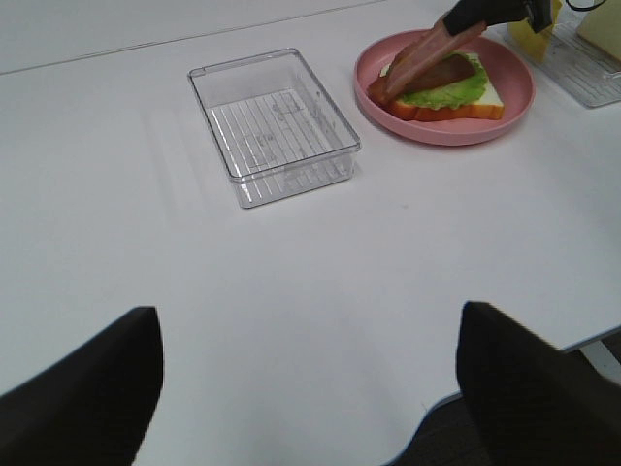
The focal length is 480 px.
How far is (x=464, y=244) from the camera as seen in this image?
1.455 feet

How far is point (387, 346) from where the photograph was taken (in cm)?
37.8

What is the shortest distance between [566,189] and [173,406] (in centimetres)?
41.7

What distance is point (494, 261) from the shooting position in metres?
0.430

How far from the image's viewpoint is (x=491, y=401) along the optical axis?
103 mm

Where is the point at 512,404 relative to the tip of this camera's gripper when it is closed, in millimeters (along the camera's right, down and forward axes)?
(40, 6, -26)

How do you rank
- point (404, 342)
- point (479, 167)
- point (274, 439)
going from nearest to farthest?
point (274, 439)
point (404, 342)
point (479, 167)

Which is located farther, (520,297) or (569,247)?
(569,247)

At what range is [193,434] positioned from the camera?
0.336 meters

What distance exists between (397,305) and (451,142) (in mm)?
208

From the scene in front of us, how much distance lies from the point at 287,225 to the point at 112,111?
0.278 metres

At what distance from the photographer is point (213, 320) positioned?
0.394 metres

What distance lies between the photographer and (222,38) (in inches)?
26.94

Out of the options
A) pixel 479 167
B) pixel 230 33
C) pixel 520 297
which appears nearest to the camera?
pixel 520 297

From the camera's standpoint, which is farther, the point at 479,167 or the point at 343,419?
the point at 479,167

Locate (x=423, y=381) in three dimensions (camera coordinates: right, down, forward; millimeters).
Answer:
(86, 127, 360)

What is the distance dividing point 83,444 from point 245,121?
504 millimetres

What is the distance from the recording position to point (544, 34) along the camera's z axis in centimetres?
59.7

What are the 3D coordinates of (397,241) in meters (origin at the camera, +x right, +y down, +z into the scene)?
(0.083, 0.028, 0.447)

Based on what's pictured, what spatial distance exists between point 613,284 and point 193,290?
361mm

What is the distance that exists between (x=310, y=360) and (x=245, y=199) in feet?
0.569

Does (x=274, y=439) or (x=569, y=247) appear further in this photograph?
(x=569, y=247)

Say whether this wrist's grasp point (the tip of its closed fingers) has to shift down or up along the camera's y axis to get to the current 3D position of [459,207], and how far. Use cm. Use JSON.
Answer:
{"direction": "up", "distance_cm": 3.6}

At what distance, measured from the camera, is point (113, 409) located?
93 mm

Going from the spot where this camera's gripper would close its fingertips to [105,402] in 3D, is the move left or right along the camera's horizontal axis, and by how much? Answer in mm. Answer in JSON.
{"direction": "left", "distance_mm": 38}

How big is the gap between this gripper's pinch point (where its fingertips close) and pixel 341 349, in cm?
26.8

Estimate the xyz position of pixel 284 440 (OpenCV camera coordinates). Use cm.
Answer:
(-1.6, 15.8, 33.4)
